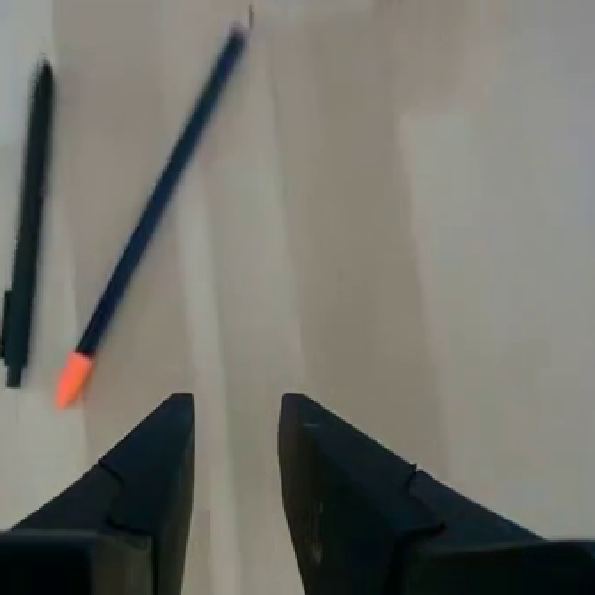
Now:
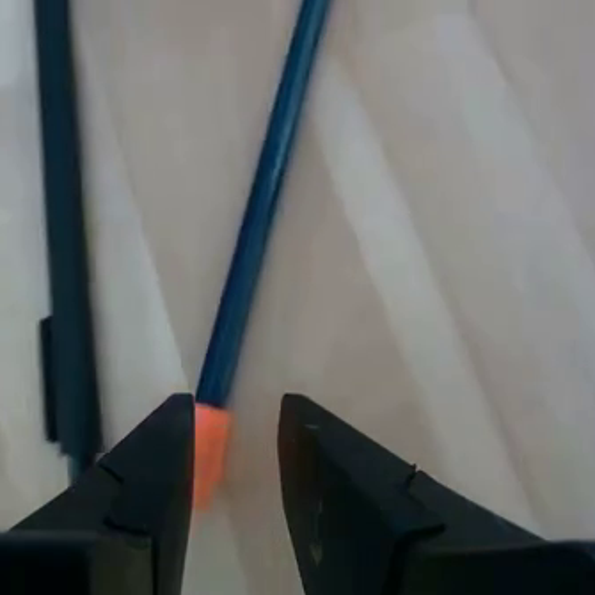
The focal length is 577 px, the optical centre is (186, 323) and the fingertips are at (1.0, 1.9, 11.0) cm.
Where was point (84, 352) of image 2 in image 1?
[26, 307]
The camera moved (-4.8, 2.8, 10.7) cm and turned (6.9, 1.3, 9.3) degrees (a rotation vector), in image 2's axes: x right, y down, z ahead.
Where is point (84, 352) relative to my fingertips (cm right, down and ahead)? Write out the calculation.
Match in image 1: (26, 307)
Lens distortion: small
With the camera's turn undone = (26, 307) rotated by (-6.9, -1.3, -9.3) degrees = (16, 404)
Disparity in x = 16 - 84 = -68 px
Pixels from centre = 16 - 186 = -170 px
Depth = (focal length × move right - pixels from centre × move ahead) / disparity = (577 × (-4.8) - (-170) × 10.7) / (-68) = (-2769.6 - (-1819)) / (-68) = -950.6 / (-68) = 14.0 cm
Right of the camera = (x - centre x) × depth / focal length = (84 - 186) × 14.0 / 577 = -2.5 cm
Down from the camera = (y - centre y) × depth / focal length = (352 - 323) × 14.0 / 577 = 0.7 cm
Offset = (right, down, depth) - fingertips = (-2.5, 0.7, 14.0) - (1.0, 1.9, 11.0) = (-3.5, -1.2, 3.0) cm
If I closed now, would that point be between the fingertips? no
